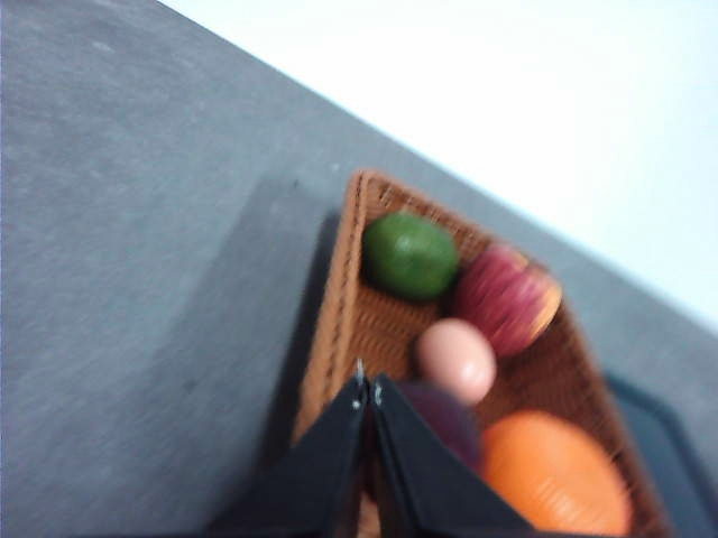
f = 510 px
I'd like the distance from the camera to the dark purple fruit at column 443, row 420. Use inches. About 8.3in.
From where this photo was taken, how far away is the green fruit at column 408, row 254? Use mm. About 347mm.
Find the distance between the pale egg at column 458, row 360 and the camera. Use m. About 0.299m.
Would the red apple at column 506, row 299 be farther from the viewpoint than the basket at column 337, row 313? Yes.
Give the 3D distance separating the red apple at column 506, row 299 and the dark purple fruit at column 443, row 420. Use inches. About 6.2in.
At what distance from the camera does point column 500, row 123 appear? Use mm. About 706mm.
